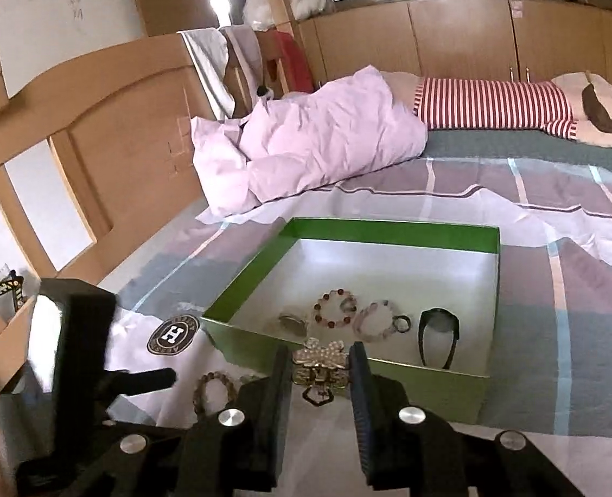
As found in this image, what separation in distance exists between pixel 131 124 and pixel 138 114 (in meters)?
0.03

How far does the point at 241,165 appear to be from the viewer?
71.3 centimetres

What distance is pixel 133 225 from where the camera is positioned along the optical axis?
2.093 ft

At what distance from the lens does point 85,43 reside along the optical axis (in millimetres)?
1377

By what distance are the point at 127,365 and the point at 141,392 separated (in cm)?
19.7

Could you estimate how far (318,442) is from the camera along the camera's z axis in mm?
253

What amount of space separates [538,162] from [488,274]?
45.4 cm

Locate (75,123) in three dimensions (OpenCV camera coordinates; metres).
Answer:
(-0.438, -0.243, 0.489)

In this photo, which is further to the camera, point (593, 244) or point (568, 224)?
point (568, 224)

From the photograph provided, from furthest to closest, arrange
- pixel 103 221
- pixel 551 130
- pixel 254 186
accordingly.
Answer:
pixel 551 130, pixel 254 186, pixel 103 221

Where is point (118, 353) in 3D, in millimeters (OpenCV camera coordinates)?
(-277, 148, 415)

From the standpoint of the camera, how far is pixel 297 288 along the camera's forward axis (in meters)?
0.45

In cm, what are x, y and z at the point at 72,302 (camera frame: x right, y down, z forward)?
(-10.7, 2.3, 12.4)

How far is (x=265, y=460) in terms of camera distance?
0.06 metres

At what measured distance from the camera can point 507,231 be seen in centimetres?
43.1

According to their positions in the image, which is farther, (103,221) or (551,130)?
(551,130)

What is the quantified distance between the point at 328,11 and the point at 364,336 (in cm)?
131.5

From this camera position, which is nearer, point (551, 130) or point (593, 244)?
point (593, 244)

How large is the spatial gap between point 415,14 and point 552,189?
893 mm

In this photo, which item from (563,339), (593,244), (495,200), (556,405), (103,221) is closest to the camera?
(556,405)

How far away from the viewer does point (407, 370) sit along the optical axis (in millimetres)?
221

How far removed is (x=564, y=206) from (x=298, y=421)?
21.18 inches

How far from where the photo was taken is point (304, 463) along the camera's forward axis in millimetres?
238
